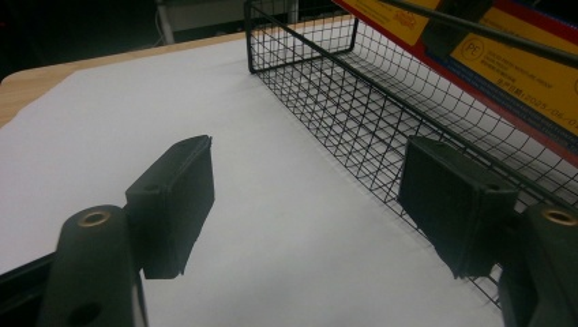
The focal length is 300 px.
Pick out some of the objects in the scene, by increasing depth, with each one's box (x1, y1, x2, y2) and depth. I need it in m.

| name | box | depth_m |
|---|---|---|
| white paper sheet | [0, 41, 502, 327] | 0.182 |
| black wire basket | [245, 0, 578, 230] | 0.320 |

